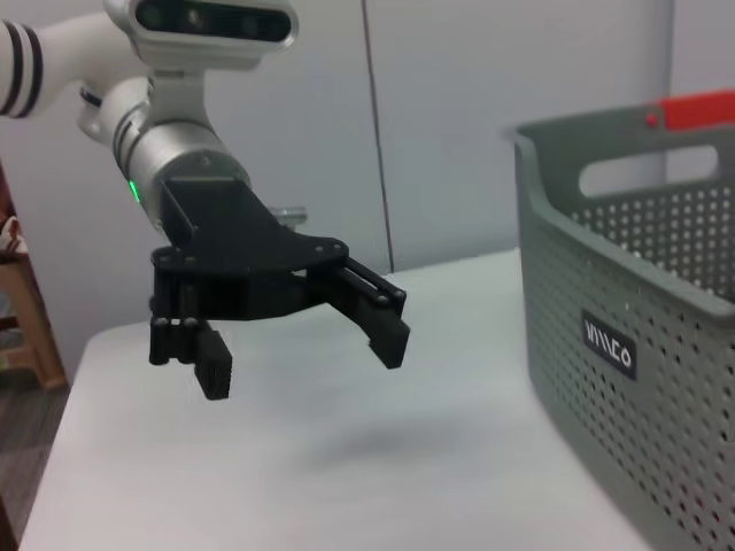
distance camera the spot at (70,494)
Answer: 47.4 cm
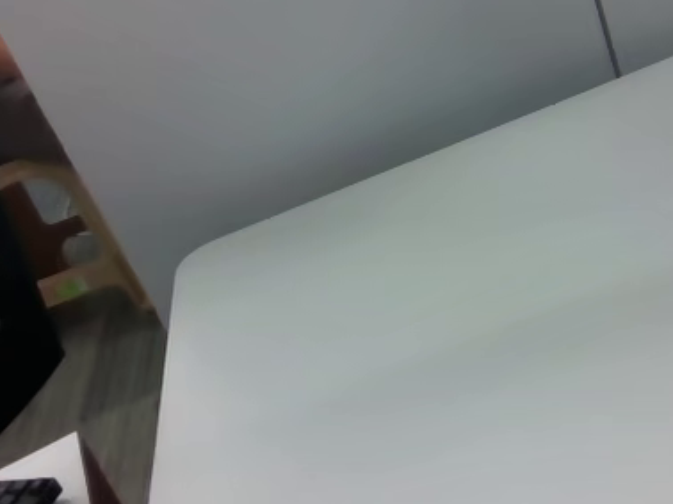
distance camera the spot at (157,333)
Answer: 232.2 cm
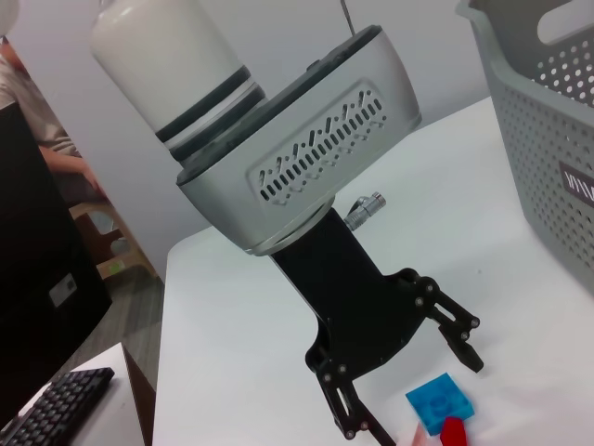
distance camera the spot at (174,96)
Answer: 25.8 cm
